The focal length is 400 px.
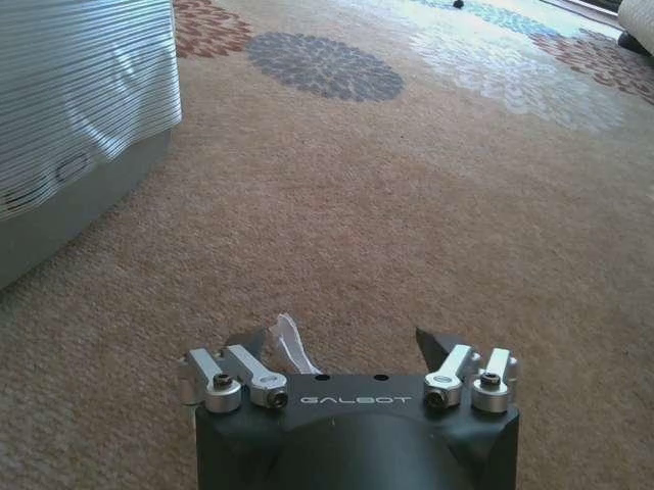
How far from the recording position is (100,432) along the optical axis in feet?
0.818

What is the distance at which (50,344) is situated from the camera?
281 millimetres

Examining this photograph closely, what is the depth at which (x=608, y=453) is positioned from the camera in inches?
12.07

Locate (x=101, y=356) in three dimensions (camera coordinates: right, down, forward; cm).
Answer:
(-15.7, 7.8, 28.3)

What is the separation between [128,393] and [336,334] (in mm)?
162

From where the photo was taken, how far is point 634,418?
33.4cm

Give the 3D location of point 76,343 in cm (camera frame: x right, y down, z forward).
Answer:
(-17.7, 6.9, 28.5)

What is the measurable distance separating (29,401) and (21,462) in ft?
0.122

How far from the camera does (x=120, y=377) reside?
0.904 ft

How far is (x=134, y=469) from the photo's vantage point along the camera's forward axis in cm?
23.9

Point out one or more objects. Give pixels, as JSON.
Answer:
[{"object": "thin white scrap", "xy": [288, 346]}]

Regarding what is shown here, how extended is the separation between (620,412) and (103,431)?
399mm

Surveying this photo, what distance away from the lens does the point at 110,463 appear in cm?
23.9

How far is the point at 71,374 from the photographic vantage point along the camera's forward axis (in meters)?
0.270
